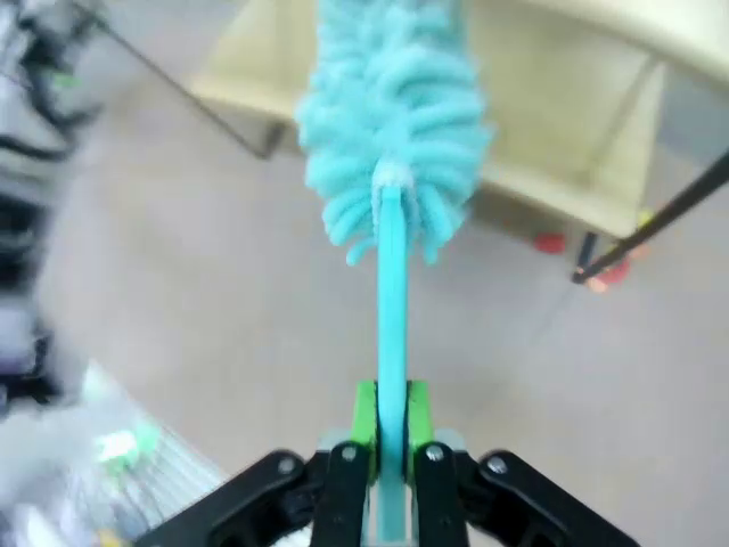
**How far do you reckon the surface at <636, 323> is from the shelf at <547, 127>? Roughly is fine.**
23 centimeters

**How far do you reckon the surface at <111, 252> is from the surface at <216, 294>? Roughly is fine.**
27 centimeters

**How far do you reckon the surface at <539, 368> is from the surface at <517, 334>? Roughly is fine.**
4 centimeters

